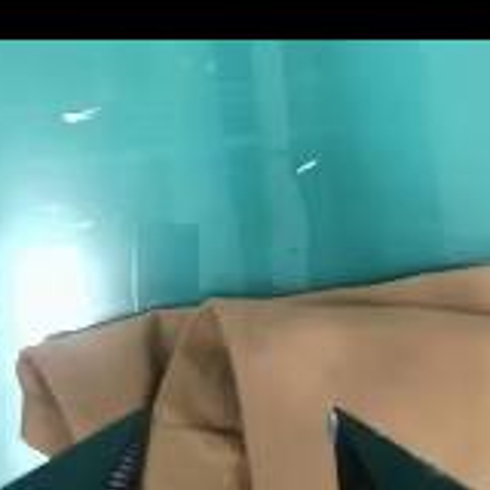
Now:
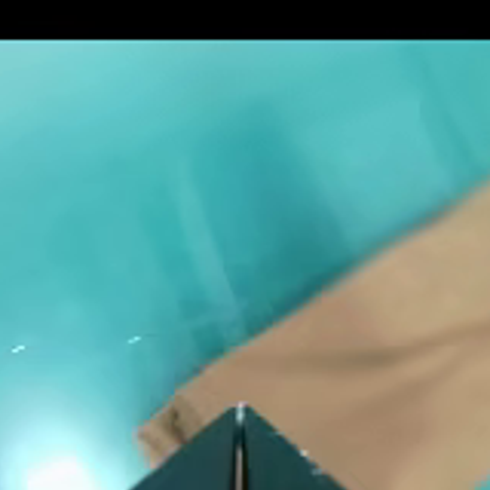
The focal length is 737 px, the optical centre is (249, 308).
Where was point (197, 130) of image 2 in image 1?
out of view
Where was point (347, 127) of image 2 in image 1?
out of view
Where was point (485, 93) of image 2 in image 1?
out of view
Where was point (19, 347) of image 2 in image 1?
[83, 109]
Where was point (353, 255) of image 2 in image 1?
out of view
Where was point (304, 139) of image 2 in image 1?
out of view
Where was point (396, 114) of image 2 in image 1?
out of view
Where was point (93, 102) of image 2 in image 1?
out of view
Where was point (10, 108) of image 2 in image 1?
out of view
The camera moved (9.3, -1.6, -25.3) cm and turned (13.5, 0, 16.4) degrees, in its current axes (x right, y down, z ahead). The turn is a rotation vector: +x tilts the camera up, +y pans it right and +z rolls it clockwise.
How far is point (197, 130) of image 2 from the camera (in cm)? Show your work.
Same point in image 1: out of view, so can't triangulate
Depth ~ 53.5 cm
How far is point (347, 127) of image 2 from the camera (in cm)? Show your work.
Same point in image 1: out of view, so can't triangulate
Depth ~ 54.4 cm
